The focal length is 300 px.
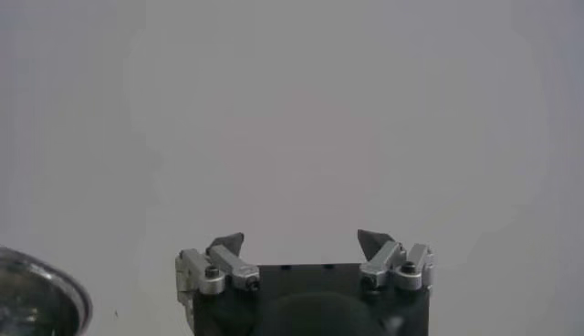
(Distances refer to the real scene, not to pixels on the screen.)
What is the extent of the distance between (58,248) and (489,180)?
2.277ft

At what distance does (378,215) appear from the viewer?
46.7 cm

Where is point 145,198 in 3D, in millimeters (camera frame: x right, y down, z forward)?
(-241, 43, 484)

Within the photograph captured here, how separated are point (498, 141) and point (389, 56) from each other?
0.226m

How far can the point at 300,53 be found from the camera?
507mm

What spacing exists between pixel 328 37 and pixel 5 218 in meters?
0.611

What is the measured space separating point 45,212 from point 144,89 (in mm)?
258

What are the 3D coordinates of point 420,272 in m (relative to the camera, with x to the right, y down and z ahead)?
(0.062, 0.050, 0.150)

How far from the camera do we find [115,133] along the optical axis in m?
0.501

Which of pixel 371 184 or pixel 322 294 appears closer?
pixel 322 294

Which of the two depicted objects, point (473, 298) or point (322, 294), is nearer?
point (322, 294)

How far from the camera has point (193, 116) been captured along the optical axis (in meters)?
0.498

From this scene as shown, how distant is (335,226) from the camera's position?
0.466 meters

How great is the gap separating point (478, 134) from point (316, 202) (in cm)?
28.7

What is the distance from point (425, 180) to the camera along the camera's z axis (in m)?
0.475

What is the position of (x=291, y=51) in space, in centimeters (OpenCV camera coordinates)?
(-0.6, -20.1, 50.8)

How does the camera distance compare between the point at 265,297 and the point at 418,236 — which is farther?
the point at 418,236

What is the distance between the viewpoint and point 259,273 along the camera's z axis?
0.518 ft

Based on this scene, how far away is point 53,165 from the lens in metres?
0.500

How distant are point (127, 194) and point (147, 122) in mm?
121

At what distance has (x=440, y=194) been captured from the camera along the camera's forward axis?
0.470m
